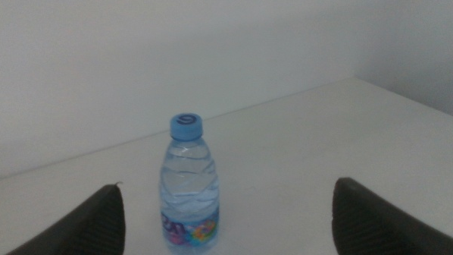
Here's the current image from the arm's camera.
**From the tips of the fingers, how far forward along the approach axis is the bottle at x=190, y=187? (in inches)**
7.3

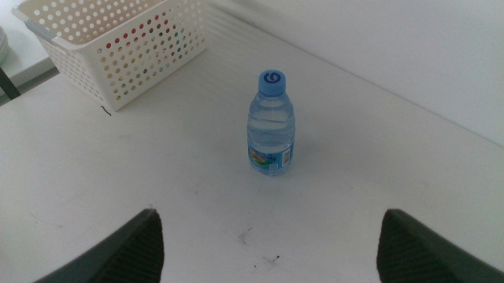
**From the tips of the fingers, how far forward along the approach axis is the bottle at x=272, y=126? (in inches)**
12.6

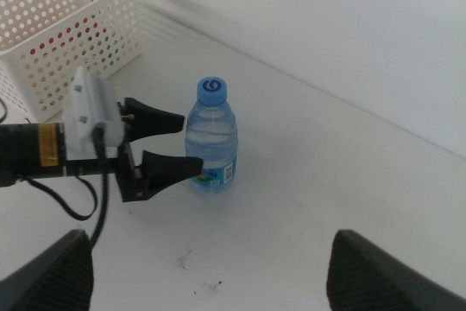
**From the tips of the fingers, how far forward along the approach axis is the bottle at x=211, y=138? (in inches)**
12.4

